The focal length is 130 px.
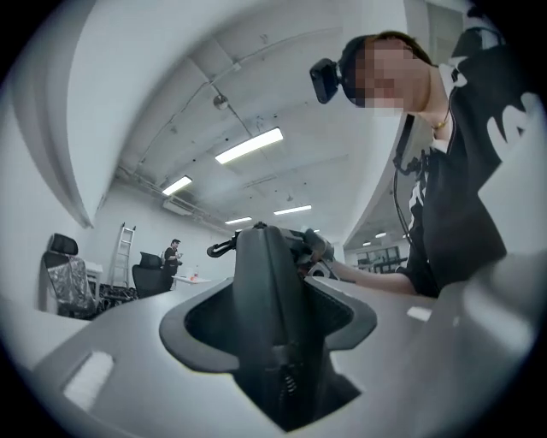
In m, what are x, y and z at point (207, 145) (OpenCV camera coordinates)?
(-1.262, -1.423, 2.243)

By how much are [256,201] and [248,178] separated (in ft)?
4.262

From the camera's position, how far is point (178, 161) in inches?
99.39

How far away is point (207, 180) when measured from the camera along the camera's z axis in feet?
11.018

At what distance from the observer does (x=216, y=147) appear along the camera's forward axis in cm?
233.6

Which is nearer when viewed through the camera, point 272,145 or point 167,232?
point 272,145

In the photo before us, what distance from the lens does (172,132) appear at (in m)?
1.804

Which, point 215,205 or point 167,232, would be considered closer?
point 167,232

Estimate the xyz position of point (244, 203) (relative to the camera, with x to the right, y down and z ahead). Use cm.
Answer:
(-93.0, -46.5, 465.0)

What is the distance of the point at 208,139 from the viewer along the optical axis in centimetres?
213.7

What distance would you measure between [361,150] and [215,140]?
304.1 cm

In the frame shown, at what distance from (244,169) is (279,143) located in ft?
3.657

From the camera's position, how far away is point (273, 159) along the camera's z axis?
2.736 metres

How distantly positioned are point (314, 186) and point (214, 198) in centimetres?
333.1

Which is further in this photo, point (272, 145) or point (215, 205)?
point (215, 205)

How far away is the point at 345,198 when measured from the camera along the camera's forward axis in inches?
166.87

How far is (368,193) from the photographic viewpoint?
7.240 ft
